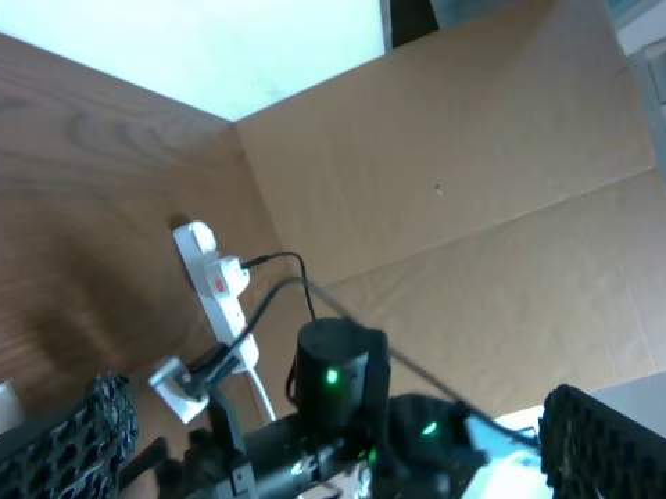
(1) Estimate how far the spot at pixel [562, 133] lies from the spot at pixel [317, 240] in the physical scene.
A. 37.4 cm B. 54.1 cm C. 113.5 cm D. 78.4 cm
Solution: B
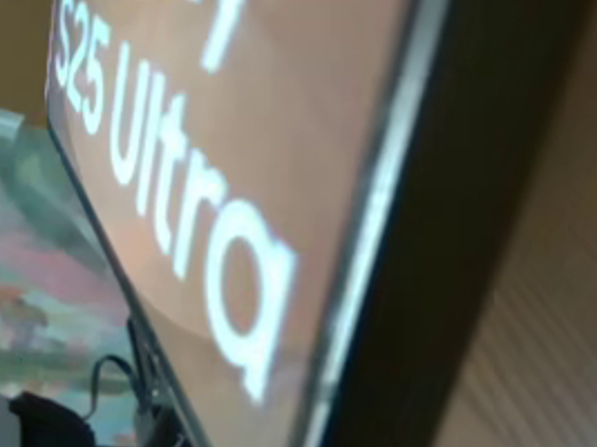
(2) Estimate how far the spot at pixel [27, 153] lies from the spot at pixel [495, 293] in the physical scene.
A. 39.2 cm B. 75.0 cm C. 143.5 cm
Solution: B
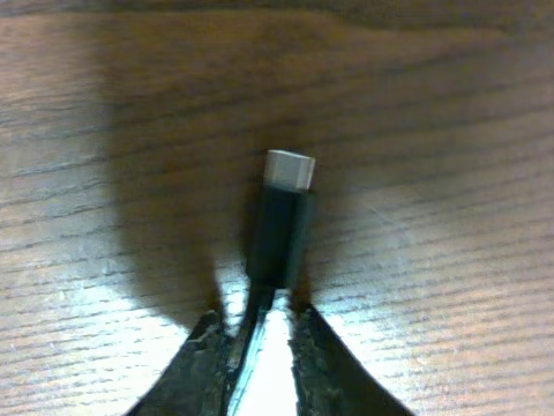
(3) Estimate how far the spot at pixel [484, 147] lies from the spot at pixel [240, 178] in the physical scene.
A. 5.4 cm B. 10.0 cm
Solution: A
